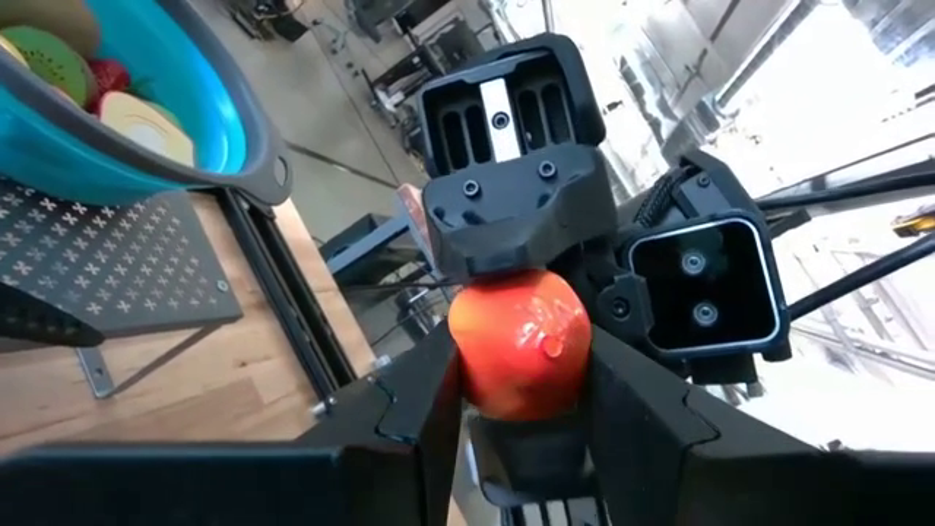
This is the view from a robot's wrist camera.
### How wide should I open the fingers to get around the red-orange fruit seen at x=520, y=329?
Roughly 2.6 cm.

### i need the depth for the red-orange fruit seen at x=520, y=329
It's about 8.6 cm away.

